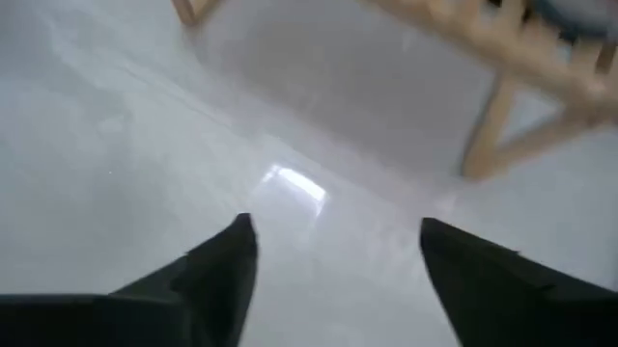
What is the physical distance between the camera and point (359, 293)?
1.032 feet

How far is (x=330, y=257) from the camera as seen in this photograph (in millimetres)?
322

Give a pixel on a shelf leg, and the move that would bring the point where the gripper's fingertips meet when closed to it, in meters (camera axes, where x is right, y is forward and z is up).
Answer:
(488, 136), offset (0.202, 0.266, 0.064)

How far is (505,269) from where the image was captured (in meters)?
0.065

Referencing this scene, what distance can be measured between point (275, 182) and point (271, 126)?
67mm

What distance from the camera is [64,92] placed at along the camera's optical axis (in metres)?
0.351

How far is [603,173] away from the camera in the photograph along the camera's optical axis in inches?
14.77

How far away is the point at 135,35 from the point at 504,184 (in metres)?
0.482

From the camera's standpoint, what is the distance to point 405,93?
0.384 meters

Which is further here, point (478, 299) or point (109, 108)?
point (109, 108)

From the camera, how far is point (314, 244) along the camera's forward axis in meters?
0.325

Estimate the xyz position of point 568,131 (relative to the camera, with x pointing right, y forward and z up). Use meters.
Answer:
(0.189, 0.227, 0.031)

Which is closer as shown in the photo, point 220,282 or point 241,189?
point 220,282

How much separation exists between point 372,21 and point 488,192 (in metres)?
0.263

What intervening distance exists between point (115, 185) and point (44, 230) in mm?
77

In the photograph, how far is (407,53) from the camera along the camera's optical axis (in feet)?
1.316

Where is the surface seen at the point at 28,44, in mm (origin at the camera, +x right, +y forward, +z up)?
(-338, 364, 153)

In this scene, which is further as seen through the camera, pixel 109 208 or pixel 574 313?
pixel 109 208
